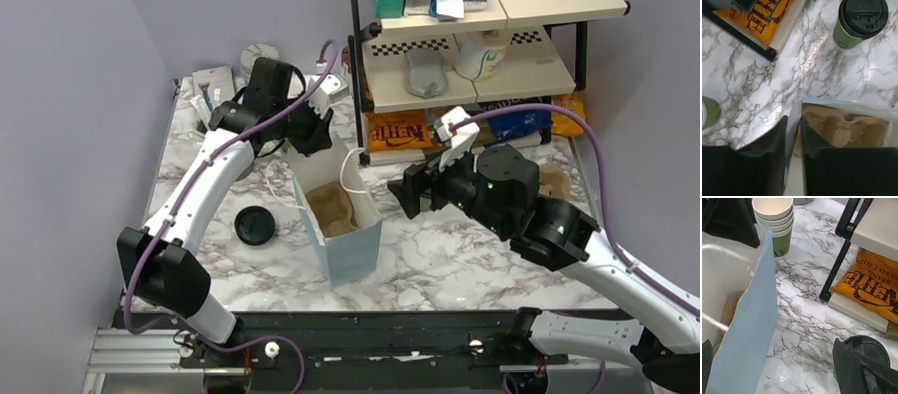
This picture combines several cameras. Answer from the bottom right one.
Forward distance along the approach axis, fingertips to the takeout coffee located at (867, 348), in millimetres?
112
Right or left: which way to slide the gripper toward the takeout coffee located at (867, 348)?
right
